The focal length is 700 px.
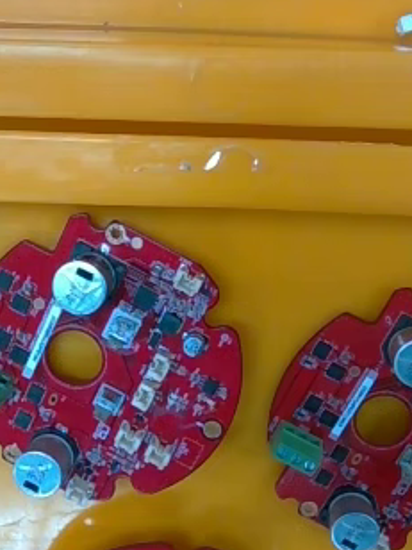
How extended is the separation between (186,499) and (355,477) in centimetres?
6.1

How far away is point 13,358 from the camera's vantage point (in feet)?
0.74

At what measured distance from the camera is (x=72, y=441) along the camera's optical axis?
0.751ft

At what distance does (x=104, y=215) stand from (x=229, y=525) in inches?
4.83

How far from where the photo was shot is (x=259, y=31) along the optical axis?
0.21m

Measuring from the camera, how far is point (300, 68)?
14.8 centimetres

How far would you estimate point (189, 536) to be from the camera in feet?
0.83

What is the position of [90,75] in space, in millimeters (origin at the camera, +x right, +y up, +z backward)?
(-24, 40, -146)

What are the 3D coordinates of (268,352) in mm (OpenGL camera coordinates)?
(21, -26, -234)

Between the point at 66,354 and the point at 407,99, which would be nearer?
the point at 407,99

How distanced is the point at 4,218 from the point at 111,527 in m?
0.12

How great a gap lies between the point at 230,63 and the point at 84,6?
0.07 metres

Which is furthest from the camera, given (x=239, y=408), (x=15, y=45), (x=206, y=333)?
(x=239, y=408)

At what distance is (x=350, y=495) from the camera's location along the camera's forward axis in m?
0.24

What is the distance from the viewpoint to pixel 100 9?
0.667 ft

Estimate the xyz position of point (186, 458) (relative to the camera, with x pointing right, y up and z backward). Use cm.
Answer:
(-0.7, -6.1, -22.8)

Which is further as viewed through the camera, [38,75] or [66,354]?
[66,354]

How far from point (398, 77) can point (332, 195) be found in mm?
27

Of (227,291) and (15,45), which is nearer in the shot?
(15,45)

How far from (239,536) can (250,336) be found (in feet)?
0.26

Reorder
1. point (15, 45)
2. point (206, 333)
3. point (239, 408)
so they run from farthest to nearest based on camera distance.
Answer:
point (239, 408)
point (206, 333)
point (15, 45)

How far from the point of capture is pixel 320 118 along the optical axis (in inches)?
5.93

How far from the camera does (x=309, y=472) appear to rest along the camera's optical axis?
233 millimetres
